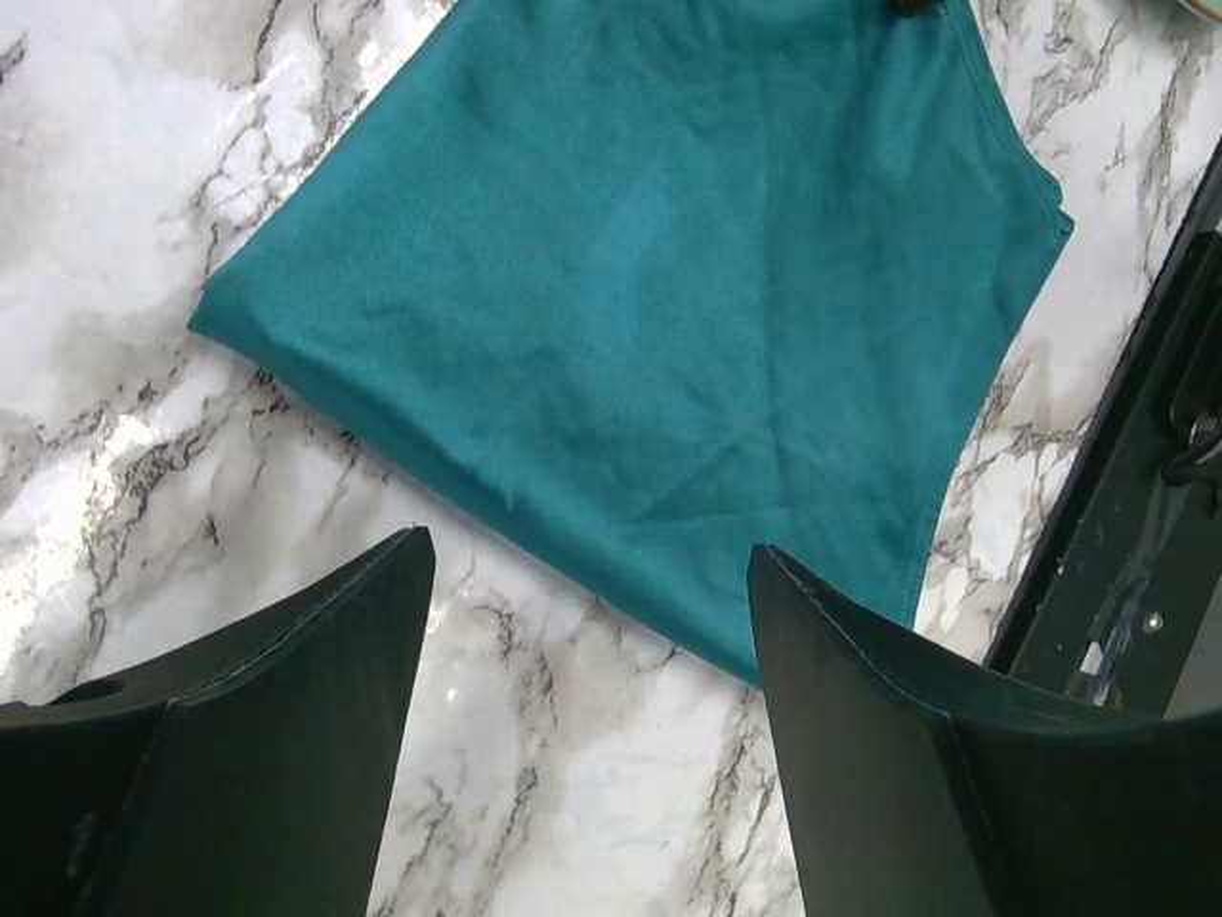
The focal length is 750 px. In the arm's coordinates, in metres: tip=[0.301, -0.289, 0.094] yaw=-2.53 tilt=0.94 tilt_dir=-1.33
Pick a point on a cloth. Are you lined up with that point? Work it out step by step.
Cloth: at (673, 277)
Where the gripper would land, going straight down: (480, 527)
Offset right in the picture ≈ 0.062 m
Offset up in the picture ≈ 0.076 m
Picture right, in the arm's axes = (cos(yaw), sin(yaw)) = (cos(-2.53), sin(-2.53)) = (-0.819, -0.574)
Picture up, in the arm's axes = (-sin(yaw), cos(yaw)) = (0.574, -0.819)
Move = offset right * picture right + offset up * picture up = 0.062 * (-0.819, -0.574) + 0.076 * (0.574, -0.819) = (-0.007, -0.098) m
New position = tip + move = (0.301, -0.289) + (-0.007, -0.098) = (0.294, -0.387) m
Distance to move = sqrt((-0.007)^2 + (-0.098)^2) = 0.098 m
Lined up (within 0.02 m)? 0.098 >= 0.02, so no
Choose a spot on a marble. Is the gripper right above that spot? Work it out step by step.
Marble: at (587, 772)
Where the gripper would land, going straight down: (480, 527)
Offset right in the picture ≈ 0.037 m
Offset up in the picture ≈ -0.081 m
Picture right, in the arm's axes = (cos(yaw), sin(yaw)) = (cos(-2.53), sin(-2.53)) = (-0.819, -0.574)
Picture up, in the arm's axes = (-sin(yaw), cos(yaw)) = (0.574, -0.819)
Move = offset right * picture right + offset up * picture up = 0.037 * (-0.819, -0.574) + (-0.081) * (0.574, -0.819) = (-0.077, 0.045) m
New position = tip + move = (0.301, -0.289) + (-0.077, 0.045) = (0.224, -0.244) m
Distance to move = sqrt((-0.077)^2 + 0.045^2) = 0.089 m
Lined up (within 0.02 m)? 0.089 >= 0.02, so no
